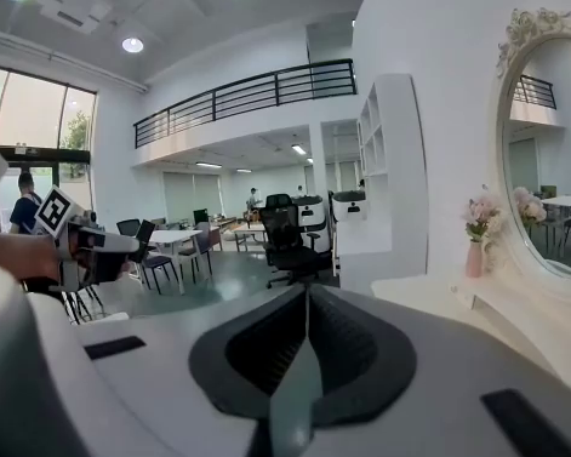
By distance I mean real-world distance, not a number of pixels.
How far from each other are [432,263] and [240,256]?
3.396 m

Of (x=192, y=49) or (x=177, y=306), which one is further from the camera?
(x=192, y=49)

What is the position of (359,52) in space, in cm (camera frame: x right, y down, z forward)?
(107.4, -268.2, 190.6)

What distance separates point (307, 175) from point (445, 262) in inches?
186.91

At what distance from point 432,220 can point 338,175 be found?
4324 millimetres

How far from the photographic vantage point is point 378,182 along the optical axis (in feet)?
5.175

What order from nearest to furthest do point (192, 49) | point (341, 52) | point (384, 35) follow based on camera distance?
point (384, 35) → point (341, 52) → point (192, 49)

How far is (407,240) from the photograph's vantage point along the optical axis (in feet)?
3.369

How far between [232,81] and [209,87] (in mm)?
646

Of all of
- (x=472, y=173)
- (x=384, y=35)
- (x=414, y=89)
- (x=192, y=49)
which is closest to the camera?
(x=472, y=173)

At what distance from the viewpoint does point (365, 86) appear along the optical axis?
2.062 metres

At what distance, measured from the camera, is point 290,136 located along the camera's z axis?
375.4 cm

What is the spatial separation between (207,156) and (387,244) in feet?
17.616

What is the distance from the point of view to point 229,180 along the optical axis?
581.8 cm

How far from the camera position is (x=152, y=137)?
4274 mm

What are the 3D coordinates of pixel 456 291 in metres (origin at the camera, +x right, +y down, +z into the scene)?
(0.596, 0.253, 0.492)

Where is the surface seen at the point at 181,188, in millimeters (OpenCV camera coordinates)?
(-3659, -1292, 5991)

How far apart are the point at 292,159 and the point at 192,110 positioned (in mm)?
2984

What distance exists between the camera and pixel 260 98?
330.3 cm

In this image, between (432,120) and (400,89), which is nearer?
(432,120)

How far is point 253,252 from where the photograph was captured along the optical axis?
153.85 inches

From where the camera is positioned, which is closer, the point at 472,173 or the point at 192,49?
the point at 472,173

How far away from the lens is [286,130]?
327.3cm
